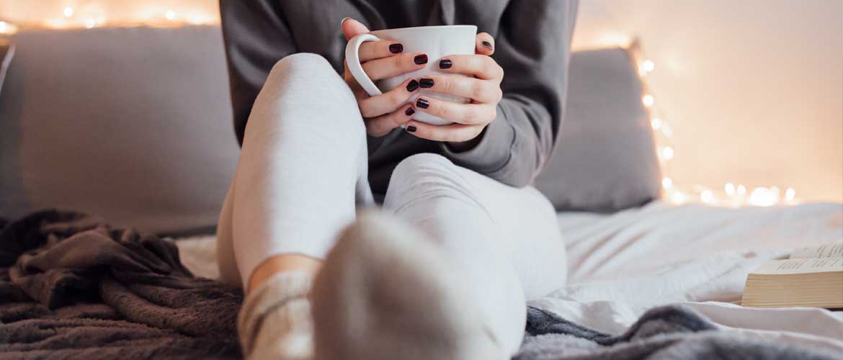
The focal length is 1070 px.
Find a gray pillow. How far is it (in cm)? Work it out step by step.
Position in the image: (603, 139)
Opposite edges: (598, 210), (608, 50)
Span in the image = sqrt((608 - 598)^2 + (210 - 50)^2) = 160 px
True span: about 32.1 cm
Distance = focal length * true span / span in the image = 1070 * 32.1 / 160 = 214.7 cm
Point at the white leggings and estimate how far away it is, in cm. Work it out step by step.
Position in the image: (420, 193)
Opposite edges: (243, 145), (564, 269)
Span in the image = sqrt((564 - 243)^2 + (269 - 145)^2) = 344 px
True span: about 33.7 cm
Distance = focal length * true span / span in the image = 1070 * 33.7 / 344 = 104.8 cm
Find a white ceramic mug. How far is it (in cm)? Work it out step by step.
Position in the image: (415, 44)
Opposite edges: (349, 70), (474, 47)
Span in the image = sqrt((474 - 349)^2 + (70 - 47)^2) = 127 px
True span: about 13.8 cm
Distance = focal length * true span / span in the image = 1070 * 13.8 / 127 = 116.3 cm
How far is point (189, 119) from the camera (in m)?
1.992
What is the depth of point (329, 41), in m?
1.483
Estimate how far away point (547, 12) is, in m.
1.531
